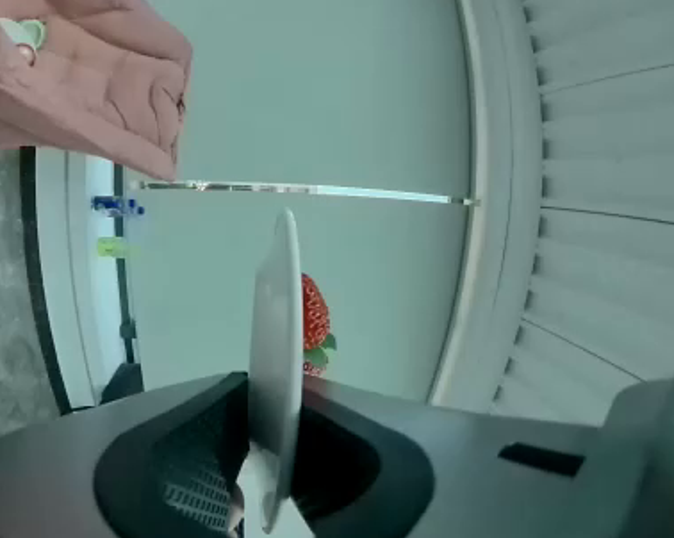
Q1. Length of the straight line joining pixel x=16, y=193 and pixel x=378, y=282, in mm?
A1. 1977

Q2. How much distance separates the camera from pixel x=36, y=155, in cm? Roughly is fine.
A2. 62

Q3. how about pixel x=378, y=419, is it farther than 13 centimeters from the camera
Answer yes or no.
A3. No

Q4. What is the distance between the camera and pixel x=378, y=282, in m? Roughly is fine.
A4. 1.66

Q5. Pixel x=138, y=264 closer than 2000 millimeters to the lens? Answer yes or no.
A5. Yes

